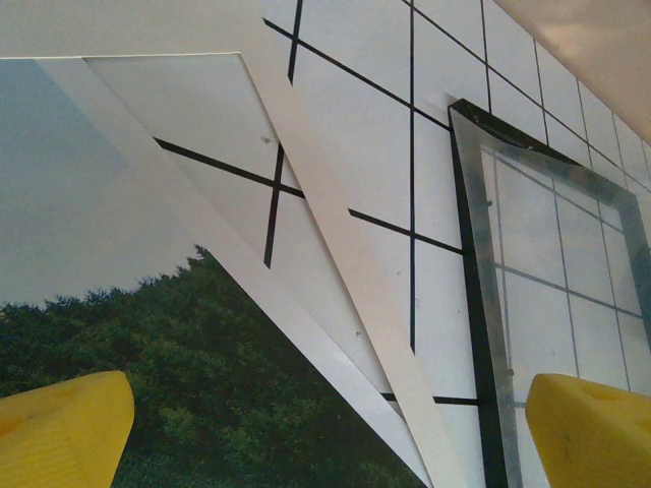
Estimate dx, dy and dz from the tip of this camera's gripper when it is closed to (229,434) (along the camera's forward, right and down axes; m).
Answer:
(0.070, -0.040, 0.043)

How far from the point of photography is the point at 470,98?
1.131ft

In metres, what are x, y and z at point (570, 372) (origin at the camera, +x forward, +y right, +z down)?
(0.332, 0.205, 0.105)

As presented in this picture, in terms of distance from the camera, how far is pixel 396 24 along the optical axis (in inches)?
12.08

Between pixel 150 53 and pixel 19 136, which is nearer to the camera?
pixel 19 136

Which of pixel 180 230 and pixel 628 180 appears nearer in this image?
pixel 180 230

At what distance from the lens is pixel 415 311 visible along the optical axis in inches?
9.64

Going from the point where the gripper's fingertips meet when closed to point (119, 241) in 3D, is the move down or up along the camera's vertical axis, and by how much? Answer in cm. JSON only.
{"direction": "up", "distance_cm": 3.6}

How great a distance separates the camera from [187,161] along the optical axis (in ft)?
0.603

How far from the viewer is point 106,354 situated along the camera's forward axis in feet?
0.480

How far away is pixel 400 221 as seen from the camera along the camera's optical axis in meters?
0.256

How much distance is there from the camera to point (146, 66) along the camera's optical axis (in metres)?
0.183

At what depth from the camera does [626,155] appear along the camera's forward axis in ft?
1.818

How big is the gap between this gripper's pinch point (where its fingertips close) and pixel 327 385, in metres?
0.107

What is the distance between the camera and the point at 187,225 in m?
0.175

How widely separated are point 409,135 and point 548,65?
0.992ft

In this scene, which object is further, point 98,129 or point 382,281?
point 382,281

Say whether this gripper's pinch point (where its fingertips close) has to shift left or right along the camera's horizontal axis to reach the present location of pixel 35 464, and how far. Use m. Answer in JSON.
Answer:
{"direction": "left", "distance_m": 0.048}

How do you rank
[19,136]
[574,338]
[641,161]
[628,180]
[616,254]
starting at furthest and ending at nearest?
[641,161]
[628,180]
[616,254]
[574,338]
[19,136]

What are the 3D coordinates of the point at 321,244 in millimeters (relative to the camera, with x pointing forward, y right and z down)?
(216, -1, -1)

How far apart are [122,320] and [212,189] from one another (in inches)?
2.74

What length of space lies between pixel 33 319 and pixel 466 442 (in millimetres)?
235

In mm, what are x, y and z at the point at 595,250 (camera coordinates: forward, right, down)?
(419, 286, 4)

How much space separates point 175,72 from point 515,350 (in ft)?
0.935

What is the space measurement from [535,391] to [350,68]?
9.08 inches

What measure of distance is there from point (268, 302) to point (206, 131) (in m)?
0.087

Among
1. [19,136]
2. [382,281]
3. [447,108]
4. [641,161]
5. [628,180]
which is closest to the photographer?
[19,136]
